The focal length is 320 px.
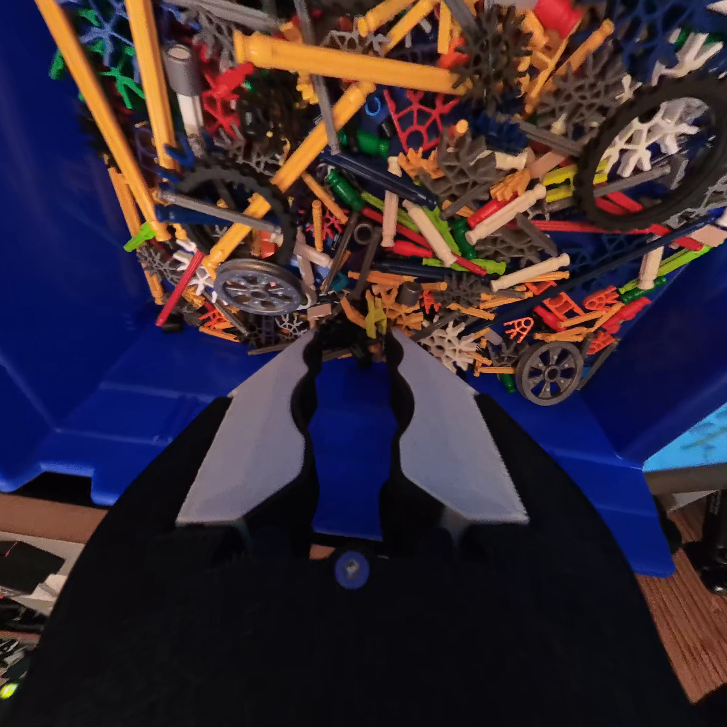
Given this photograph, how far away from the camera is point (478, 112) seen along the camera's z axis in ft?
0.355

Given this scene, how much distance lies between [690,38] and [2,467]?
268mm

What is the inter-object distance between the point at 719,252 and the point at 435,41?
0.145 meters

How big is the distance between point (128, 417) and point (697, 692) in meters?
0.614

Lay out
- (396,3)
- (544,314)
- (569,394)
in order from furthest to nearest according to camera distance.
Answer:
(569,394)
(544,314)
(396,3)

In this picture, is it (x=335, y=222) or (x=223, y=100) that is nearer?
(x=223, y=100)

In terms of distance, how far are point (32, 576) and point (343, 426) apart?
386 mm

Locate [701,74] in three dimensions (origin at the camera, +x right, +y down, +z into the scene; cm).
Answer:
(9.9, -8.5, 9.5)

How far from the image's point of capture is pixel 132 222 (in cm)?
14.4

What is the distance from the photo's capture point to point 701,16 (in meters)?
0.088

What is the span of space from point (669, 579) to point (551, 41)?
22.63 inches

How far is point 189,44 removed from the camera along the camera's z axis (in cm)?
9.7

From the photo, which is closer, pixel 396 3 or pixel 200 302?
pixel 396 3

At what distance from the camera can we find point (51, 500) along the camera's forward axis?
1.057ft

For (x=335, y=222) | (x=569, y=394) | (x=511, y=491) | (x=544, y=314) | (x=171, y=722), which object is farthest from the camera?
(x=569, y=394)

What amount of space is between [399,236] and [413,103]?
4.6 centimetres

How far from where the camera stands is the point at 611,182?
0.393 feet

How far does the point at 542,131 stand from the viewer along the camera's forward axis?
10.9 cm

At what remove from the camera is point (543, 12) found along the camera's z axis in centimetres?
9.0

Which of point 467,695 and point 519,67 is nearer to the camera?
point 467,695

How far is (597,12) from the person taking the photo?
92mm

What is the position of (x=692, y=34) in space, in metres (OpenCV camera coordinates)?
(0.098, -0.098, 0.097)

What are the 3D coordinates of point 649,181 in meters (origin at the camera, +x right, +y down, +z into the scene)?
(0.112, -0.071, 0.127)
